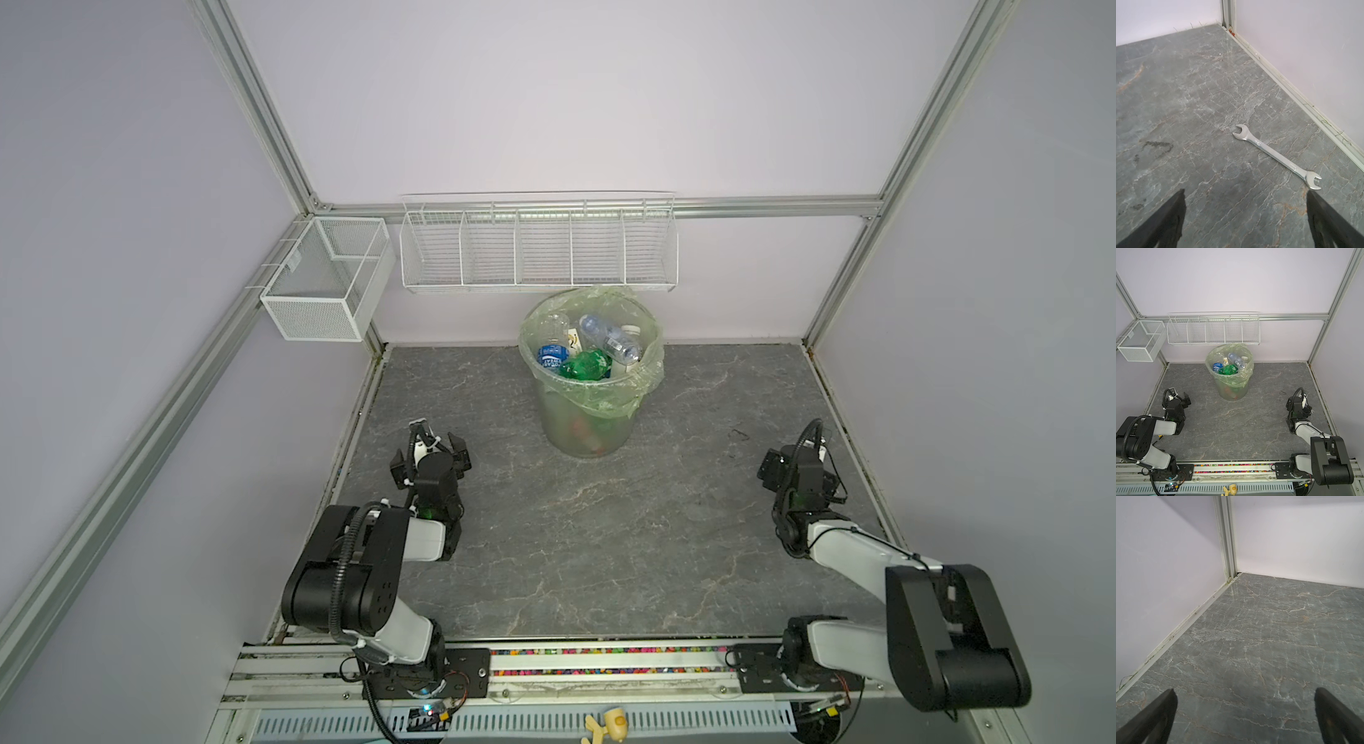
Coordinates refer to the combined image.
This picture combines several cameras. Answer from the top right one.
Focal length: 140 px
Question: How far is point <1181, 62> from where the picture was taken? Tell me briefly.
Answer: Estimated at 30.5 cm.

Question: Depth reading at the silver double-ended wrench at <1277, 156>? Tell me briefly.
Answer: That's 19.2 cm.

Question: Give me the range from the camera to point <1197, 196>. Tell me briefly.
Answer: I'd estimate 17.0 cm.

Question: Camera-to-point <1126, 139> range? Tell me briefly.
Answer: Roughly 20.8 cm from the viewpoint.

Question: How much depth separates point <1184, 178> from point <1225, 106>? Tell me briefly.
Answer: Roughly 6.2 cm farther from the camera.

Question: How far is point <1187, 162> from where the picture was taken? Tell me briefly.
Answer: About 19.2 cm.

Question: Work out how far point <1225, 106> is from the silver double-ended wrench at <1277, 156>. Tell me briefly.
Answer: Approximately 11.6 cm.

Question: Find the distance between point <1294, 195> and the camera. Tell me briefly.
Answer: I'd estimate 17.1 cm.

